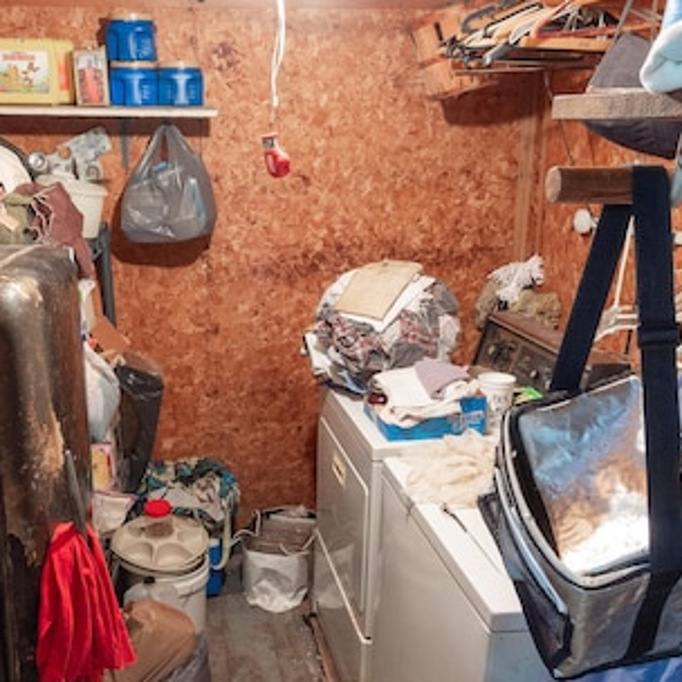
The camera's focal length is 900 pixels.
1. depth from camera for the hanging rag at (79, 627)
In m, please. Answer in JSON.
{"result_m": 1.565}
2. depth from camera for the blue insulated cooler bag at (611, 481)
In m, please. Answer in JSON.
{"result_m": 1.071}
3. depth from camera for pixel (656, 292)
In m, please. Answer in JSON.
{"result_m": 0.912}
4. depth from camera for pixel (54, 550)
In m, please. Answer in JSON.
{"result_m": 1.542}
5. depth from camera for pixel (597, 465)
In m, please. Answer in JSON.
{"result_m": 1.080}
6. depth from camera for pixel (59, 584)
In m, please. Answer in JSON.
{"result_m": 1.536}
